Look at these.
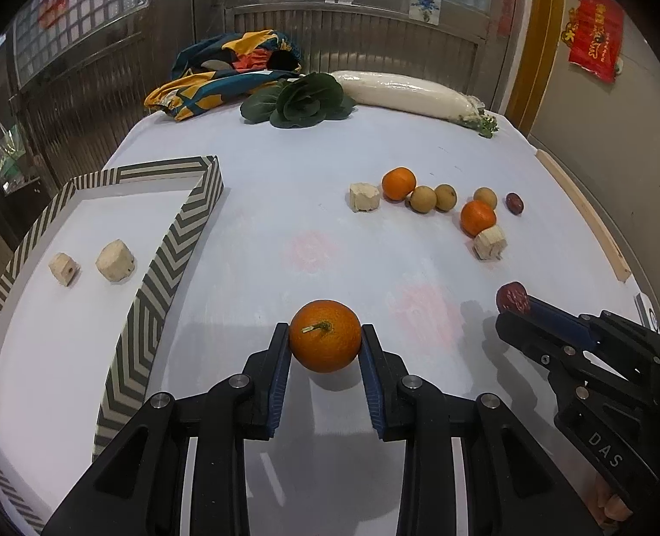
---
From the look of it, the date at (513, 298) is 12.2 cm from the camera.
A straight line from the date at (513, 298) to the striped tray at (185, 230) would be 21.1 cm long.
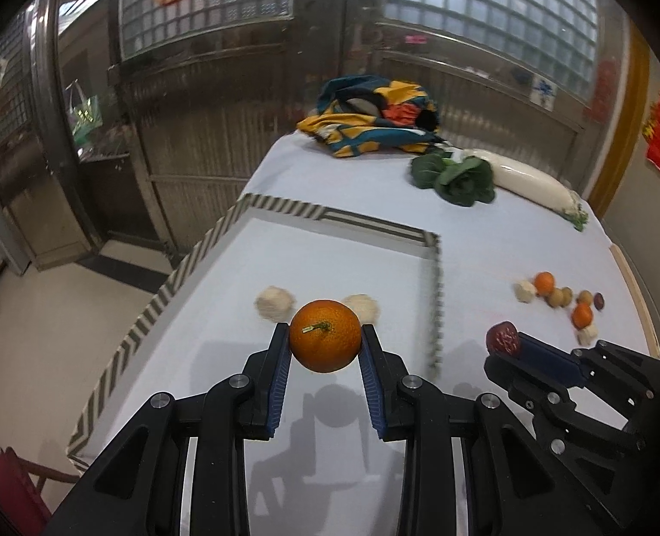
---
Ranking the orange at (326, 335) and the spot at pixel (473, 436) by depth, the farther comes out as the orange at (326, 335).
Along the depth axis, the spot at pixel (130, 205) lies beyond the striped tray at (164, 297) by 93.7 cm.
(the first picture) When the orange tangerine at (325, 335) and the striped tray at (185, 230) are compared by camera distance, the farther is the striped tray.
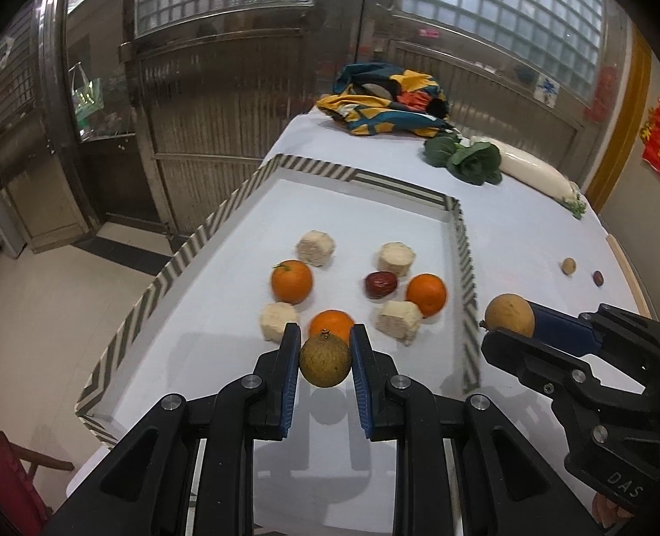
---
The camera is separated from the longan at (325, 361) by 10.3 cm.
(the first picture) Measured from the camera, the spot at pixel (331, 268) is 18.0 cm away.
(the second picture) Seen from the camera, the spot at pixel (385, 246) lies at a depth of 28.9 cm.
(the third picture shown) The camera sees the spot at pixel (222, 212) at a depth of 22.1 cm.
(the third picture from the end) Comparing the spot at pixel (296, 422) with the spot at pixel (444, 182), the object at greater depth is the spot at pixel (444, 182).
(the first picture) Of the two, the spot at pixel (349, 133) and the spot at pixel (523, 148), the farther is the spot at pixel (523, 148).
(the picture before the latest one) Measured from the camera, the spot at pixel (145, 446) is 4.4 cm away.
